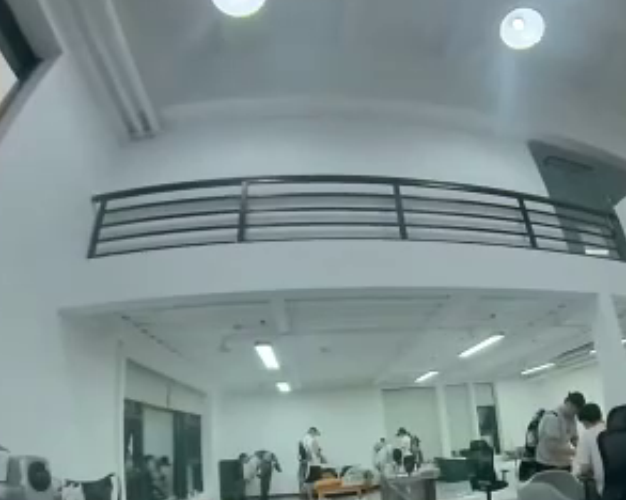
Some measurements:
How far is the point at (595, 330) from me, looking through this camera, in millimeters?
about 2941 mm

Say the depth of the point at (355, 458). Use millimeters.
about 5611 mm

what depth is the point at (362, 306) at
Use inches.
about 151.0 in

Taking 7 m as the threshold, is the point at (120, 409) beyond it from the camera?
no

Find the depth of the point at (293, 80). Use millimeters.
about 4394 mm

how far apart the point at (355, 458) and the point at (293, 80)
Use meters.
about 6.623 m

